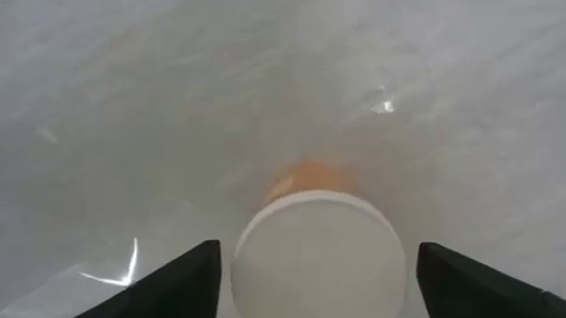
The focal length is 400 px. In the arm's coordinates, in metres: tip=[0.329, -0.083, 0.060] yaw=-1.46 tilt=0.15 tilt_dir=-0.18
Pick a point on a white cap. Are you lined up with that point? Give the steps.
White cap: at (317, 285)
Spot straight below the gripper: (320, 251)
Error right in the image ≈ 0.000 m
Error up in the image ≈ -0.010 m
Image right, in the arm's axes = (cos(yaw), sin(yaw)) = (cos(-1.46), sin(-1.46)) = (0.111, -0.994)
Image up, in the arm's axes = (-sin(yaw), cos(yaw)) = (0.994, 0.111)
Move = error right × image right + error up × image up = 0.000 × (0.111, -0.994) + (-0.010) × (0.994, 0.111) = (-0.010, -0.001) m
Target = tip + move = (0.329, -0.083) + (-0.010, -0.001) = (0.319, -0.084) m
Length of the move = √((-0.010)² + (-0.001)²) = 0.010 m
Lined up (within 0.02 m)? 0.010 < 0.02, so yes
